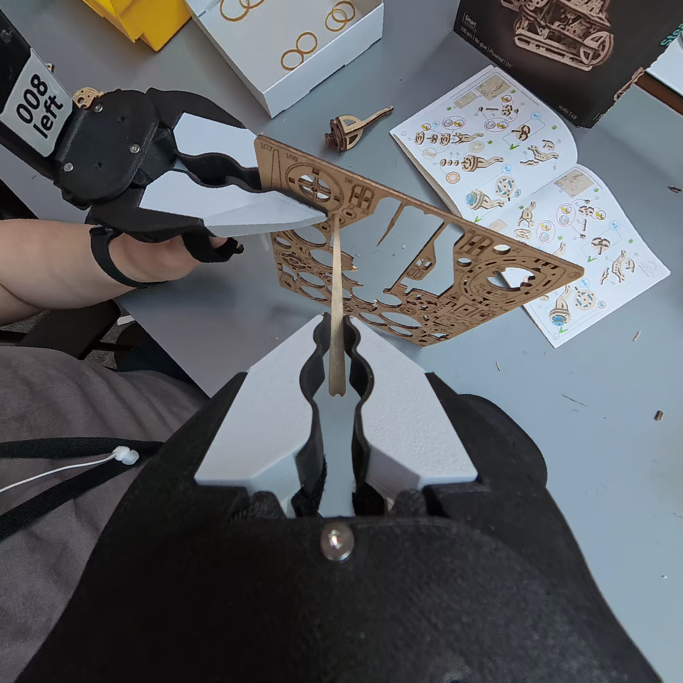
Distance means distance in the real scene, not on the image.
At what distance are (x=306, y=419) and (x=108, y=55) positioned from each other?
1.911 ft

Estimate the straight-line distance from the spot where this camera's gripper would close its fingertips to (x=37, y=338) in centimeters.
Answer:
56.9

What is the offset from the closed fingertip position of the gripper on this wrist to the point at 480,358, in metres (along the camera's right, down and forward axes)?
(0.149, 0.031, 0.150)

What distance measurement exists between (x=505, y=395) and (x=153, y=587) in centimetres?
32.3

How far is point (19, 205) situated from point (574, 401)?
1002 mm

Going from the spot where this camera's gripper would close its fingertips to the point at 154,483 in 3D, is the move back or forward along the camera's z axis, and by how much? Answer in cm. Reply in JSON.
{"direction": "back", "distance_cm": 9.0}

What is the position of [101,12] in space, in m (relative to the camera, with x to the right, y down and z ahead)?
(-0.287, -0.394, 0.343)

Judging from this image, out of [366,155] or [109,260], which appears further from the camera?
[366,155]

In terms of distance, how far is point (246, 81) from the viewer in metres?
0.343

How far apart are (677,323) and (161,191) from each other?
464 mm

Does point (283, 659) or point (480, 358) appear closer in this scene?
point (283, 659)

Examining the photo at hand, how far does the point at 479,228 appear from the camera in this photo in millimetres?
132

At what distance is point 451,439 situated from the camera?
7.3 cm

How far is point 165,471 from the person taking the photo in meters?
0.066

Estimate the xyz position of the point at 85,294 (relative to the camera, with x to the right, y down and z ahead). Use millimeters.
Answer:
(-271, -50, 303)

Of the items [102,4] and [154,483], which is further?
[102,4]

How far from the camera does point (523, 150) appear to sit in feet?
0.997

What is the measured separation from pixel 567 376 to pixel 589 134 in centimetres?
27.0

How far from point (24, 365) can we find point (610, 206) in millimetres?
587

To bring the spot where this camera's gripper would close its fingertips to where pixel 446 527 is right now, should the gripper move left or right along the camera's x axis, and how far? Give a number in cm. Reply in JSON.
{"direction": "right", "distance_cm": 2.1}

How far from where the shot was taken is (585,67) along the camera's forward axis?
10.85 inches

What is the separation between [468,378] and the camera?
0.303 meters

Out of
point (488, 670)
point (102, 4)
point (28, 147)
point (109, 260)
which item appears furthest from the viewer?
point (102, 4)

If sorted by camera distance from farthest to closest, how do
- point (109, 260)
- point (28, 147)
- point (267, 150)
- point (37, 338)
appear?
1. point (37, 338)
2. point (109, 260)
3. point (28, 147)
4. point (267, 150)

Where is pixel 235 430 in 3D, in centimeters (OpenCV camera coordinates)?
(-2.8, 2.3, 7.5)

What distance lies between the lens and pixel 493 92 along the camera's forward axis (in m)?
0.324

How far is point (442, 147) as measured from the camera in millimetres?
320
